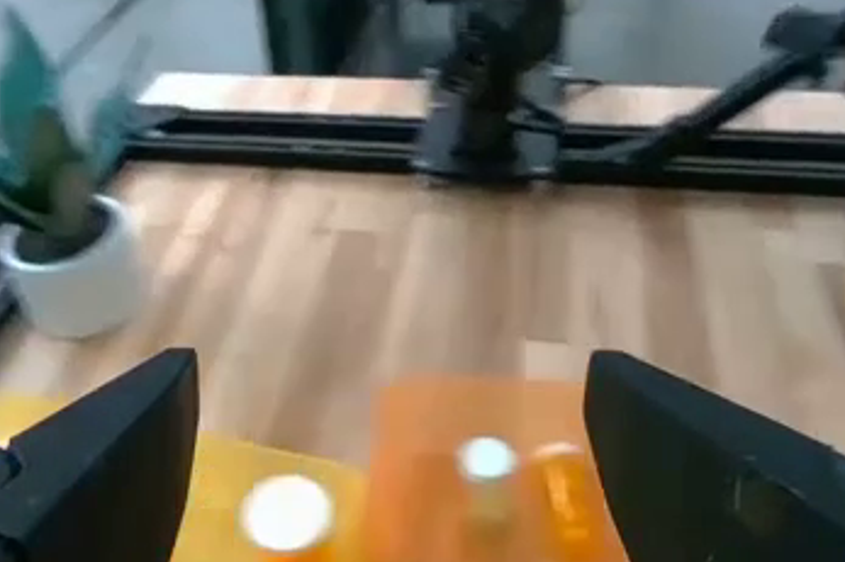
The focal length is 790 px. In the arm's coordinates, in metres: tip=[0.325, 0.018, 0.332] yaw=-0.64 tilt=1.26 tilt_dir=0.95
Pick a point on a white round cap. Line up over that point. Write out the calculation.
White round cap: pixel (286, 516)
Where the gripper would land: below the image
Offset right in the image ≈ -0.063 m
Offset up in the image ≈ 0.169 m
Image right, in the arm's axes = (cos(yaw), sin(yaw)) = (cos(-0.64), sin(-0.64)) = (0.802, -0.597)
Image up, in the arm's axes = (-sin(yaw), cos(yaw)) = (0.597, 0.802)
Move = offset right × image right + offset up × image up = -0.063 × (0.802, -0.597) + 0.169 × (0.597, 0.802) = (0.050, 0.173) m
New position = tip + move = (0.325, 0.018) + (0.050, 0.173) = (0.375, 0.191) m
Distance to move = √(0.050² + 0.173²) = 0.180 m
Lined up to begin with (within 0.02 m)? 0.180 ≥ 0.02, so no
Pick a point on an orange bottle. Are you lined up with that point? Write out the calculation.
Orange bottle: pixel (561, 461)
Where the gripper would land: below the image
Offset right in the image ≈ 0.100 m
Offset up in the image ≈ 0.233 m
Image right, in the arm's axes = (cos(yaw), sin(yaw)) = (cos(-0.64), sin(-0.64)) = (0.802, -0.597)
Image up, in the arm's axes = (-sin(yaw), cos(yaw)) = (0.597, 0.802)
Move = offset right × image right + offset up × image up = 0.100 × (0.802, -0.597) + 0.233 × (0.597, 0.802) = (0.219, 0.127) m
New position = tip + move = (0.325, 0.018) + (0.219, 0.127) = (0.544, 0.145) m
Distance to move = √(0.219² + 0.127²) = 0.253 m
Lined up (within 0.02 m)? 0.253 ≥ 0.02, so no
